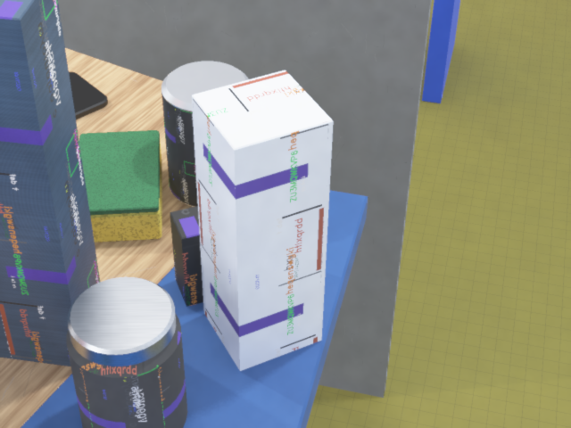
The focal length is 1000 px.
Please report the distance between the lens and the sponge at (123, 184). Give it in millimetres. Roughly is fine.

845

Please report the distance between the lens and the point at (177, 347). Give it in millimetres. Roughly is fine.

641

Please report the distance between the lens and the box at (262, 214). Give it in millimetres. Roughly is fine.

651

